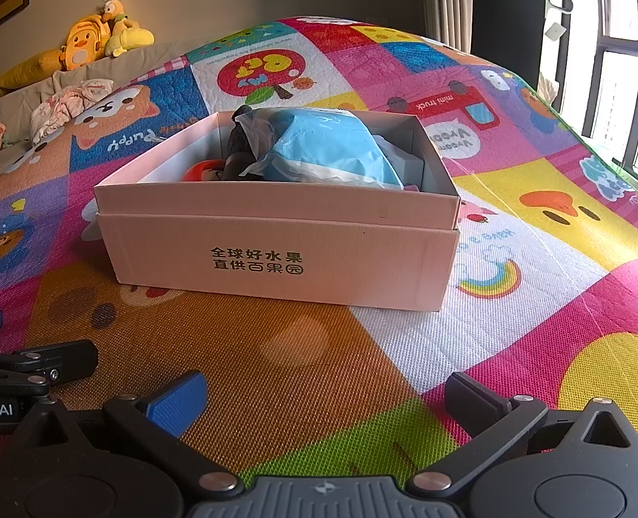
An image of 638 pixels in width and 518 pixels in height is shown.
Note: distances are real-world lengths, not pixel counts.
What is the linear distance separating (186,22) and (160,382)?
1517 mm

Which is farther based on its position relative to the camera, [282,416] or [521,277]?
[521,277]

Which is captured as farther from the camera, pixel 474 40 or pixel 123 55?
pixel 123 55

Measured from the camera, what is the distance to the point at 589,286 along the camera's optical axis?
198mm

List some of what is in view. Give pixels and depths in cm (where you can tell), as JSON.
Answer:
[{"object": "grey sofa", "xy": [3, 101]}, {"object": "colourful play mat", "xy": [538, 271], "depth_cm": 21.3}, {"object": "pale pink cardboard box", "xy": [281, 252], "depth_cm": 17.8}, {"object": "blue plastic packet", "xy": [325, 149], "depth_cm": 18.0}]

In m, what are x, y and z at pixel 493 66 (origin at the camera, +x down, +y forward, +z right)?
(-0.330, 0.497, 0.287)

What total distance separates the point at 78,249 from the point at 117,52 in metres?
1.26

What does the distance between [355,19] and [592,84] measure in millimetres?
2526

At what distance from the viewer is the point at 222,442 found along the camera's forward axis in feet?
0.41

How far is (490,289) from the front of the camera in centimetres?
20.2

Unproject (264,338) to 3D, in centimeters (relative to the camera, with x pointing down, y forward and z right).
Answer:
(3.8, 17.3, -2.7)

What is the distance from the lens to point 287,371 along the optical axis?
157 mm

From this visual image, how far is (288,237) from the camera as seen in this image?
17.2 centimetres

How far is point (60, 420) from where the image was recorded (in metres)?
0.06

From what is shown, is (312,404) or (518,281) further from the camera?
(518,281)

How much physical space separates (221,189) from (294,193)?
0.120ft

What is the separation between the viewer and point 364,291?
181 millimetres

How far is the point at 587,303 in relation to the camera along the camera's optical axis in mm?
185
